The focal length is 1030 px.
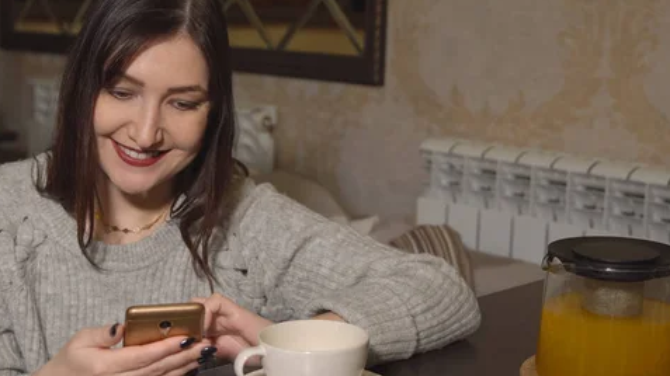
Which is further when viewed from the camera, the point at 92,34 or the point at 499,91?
the point at 499,91

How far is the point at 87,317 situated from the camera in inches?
49.4

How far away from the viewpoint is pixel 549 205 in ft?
7.22

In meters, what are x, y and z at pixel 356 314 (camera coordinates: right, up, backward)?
(0.02, -0.13, -1.07)

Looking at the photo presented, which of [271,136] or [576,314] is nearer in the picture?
[576,314]

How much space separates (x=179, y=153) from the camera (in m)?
1.22

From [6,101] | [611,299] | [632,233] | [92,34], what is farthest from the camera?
[6,101]

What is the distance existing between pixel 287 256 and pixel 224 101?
205 millimetres

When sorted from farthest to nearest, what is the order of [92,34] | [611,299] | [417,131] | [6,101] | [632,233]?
1. [6,101]
2. [417,131]
3. [632,233]
4. [92,34]
5. [611,299]

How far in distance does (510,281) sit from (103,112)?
96 centimetres

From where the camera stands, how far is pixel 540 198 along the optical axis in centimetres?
221

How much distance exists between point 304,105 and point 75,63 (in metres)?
1.61

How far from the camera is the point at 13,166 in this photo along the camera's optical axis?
1.32 meters

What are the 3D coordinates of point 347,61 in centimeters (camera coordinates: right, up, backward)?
(3, 33, -264)

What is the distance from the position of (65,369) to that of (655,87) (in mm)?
1483

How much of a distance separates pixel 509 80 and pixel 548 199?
30 cm

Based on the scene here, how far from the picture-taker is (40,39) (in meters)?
3.61

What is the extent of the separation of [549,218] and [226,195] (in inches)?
42.1

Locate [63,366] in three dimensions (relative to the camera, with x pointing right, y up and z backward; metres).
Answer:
(-0.25, -0.16, -0.94)

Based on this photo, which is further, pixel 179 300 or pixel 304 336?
pixel 179 300

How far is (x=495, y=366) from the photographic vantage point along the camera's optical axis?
1.04m

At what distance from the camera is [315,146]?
9.17 ft

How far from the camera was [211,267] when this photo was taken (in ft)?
4.29
